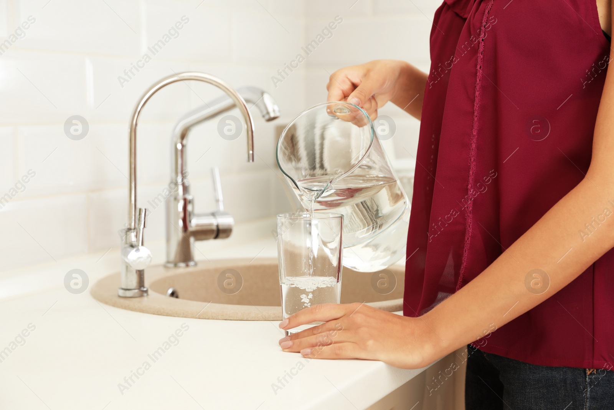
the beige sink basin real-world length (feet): 1.4
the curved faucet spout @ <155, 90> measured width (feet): 0.5
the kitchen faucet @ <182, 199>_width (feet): 0.5
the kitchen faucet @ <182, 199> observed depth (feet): 4.2
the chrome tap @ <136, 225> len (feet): 1.0
